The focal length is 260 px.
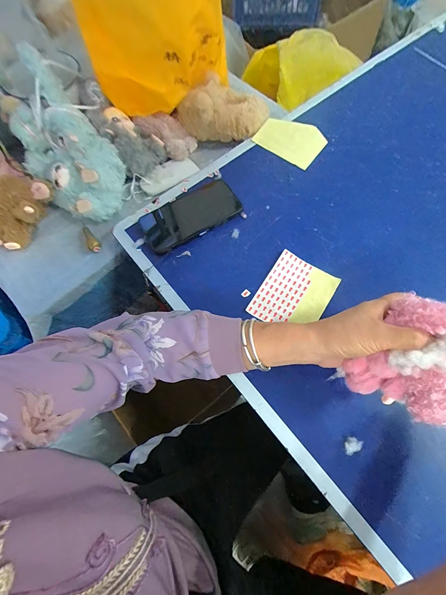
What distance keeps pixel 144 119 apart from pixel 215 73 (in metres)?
0.16

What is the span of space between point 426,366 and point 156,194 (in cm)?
48.6

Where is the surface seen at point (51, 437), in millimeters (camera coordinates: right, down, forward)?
(-147, 122, 220)

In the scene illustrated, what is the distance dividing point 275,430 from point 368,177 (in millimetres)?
459

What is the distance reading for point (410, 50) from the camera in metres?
0.58

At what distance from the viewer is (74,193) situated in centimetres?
47.0

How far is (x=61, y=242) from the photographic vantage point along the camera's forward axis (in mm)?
486

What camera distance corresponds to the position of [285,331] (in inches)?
11.27

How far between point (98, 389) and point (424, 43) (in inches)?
36.41

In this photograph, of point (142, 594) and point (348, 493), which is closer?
point (142, 594)

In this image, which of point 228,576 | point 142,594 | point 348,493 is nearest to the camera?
point 142,594

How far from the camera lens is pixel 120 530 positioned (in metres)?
0.23

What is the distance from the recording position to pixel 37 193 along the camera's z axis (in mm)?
463

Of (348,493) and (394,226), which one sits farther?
(394,226)

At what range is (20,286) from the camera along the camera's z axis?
44.6cm

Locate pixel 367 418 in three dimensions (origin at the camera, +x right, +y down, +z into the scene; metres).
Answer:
(0.190, 0.159, 0.308)

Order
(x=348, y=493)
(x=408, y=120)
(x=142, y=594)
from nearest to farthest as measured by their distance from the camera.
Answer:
1. (x=142, y=594)
2. (x=348, y=493)
3. (x=408, y=120)

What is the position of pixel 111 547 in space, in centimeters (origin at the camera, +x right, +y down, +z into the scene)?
(-9.8, 22.3, 21.2)

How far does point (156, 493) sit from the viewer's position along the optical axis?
385 mm

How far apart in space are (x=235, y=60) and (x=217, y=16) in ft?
3.02

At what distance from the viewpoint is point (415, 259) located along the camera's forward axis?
400mm

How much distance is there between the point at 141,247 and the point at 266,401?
0.31 metres

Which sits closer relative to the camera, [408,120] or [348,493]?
[348,493]
